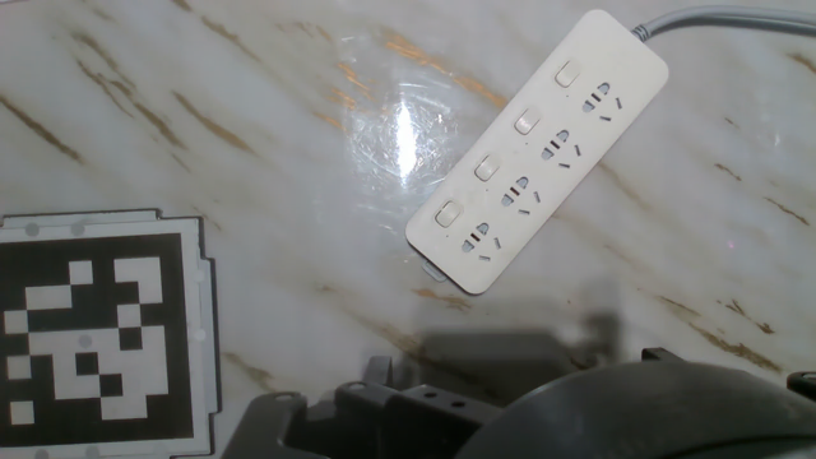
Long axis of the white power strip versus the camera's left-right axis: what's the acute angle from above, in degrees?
roughly 49 degrees
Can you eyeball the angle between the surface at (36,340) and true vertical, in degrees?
roughly 90 degrees
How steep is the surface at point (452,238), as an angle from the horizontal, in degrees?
roughly 1 degree
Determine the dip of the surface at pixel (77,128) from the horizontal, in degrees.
roughly 0 degrees
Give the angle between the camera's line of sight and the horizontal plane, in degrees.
roughly 89 degrees
